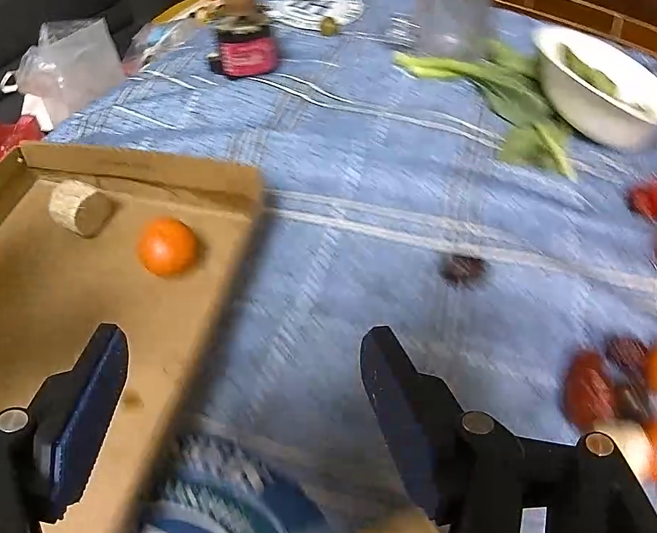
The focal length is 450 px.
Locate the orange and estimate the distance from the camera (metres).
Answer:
[167,246], 0.231 metres

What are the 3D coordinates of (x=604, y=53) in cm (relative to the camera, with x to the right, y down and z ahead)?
(28.1, -19.0, 33.9)

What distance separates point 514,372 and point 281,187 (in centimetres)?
18.6

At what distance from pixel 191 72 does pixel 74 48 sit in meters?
0.408

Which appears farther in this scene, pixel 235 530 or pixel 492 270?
pixel 492 270

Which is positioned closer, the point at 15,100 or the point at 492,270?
the point at 492,270

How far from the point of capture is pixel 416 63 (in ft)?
1.269

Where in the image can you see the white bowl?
(606, 96)

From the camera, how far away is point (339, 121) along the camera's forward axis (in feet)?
1.112

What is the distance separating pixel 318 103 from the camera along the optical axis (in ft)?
1.160

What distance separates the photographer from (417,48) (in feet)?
1.308

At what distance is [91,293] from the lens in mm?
234

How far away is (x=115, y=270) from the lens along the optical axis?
245 millimetres

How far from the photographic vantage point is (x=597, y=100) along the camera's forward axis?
27.9 cm

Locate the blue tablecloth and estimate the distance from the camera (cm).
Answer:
(395, 187), 29.1 cm

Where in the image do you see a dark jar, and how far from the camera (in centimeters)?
(246, 45), 36.5 centimeters

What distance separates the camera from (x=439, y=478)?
0.073m

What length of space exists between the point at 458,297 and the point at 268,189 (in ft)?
0.464

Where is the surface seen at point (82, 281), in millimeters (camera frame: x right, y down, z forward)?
(-146, 12, 239)

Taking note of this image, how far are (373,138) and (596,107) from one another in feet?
0.603

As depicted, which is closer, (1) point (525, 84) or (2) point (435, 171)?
(2) point (435, 171)
